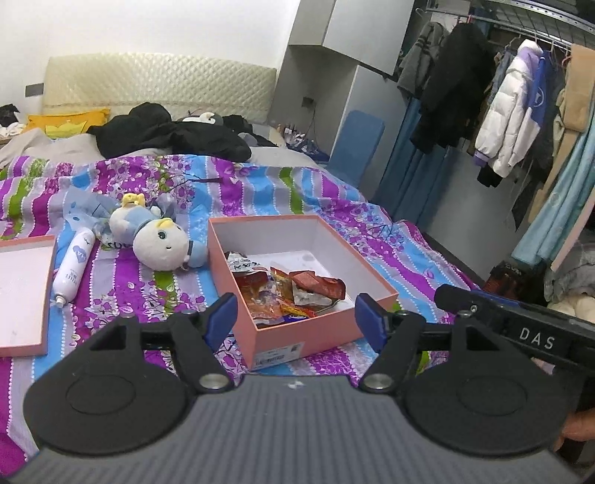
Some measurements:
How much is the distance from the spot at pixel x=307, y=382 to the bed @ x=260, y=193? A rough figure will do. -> 92 cm
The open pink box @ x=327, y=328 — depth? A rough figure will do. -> 46 cm
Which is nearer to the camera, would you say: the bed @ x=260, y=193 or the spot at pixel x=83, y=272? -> The spot at pixel x=83, y=272
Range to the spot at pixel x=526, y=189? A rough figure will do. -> 104 cm
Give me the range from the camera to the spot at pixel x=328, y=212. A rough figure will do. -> 107 cm
